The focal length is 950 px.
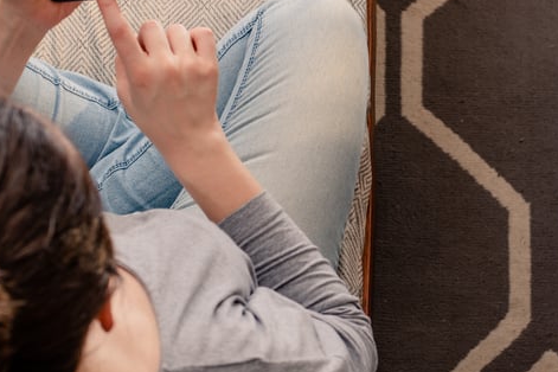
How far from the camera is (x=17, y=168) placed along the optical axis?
1.96 feet

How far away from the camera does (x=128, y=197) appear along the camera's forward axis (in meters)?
1.09

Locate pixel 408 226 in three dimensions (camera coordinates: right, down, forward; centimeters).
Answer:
(22, 7, 161)

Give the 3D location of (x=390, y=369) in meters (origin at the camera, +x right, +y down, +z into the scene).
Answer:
(0.18, 0.29, 1.52)

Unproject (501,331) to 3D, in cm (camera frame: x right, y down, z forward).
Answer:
(36, 24, 153)

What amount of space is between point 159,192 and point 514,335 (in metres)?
0.73

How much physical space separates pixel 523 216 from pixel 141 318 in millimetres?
998

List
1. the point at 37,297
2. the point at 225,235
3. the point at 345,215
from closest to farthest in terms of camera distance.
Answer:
the point at 37,297 → the point at 225,235 → the point at 345,215

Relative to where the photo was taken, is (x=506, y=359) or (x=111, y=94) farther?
(x=506, y=359)

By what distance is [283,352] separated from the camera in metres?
0.76

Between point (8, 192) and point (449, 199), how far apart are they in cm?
113

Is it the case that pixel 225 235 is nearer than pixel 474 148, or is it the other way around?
pixel 225 235

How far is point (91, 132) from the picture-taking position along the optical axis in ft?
3.76

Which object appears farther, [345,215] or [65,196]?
[345,215]

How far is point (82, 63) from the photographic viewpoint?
1.22m

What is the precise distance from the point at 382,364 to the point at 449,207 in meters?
0.29

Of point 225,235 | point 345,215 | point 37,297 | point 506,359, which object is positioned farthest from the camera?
point 506,359

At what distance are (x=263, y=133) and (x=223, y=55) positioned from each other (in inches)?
6.1

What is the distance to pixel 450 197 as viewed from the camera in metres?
1.62

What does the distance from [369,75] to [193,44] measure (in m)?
0.29

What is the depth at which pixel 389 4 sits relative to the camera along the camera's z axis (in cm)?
177

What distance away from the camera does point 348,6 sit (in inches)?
44.1

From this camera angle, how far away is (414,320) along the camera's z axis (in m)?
1.55
